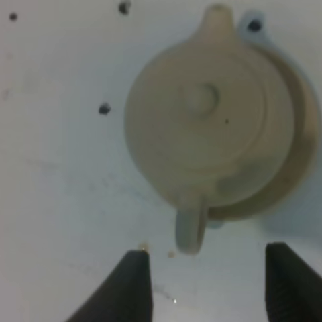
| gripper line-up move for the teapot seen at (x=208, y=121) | right by 0.8 centimeters, up by 2.1 centimeters |
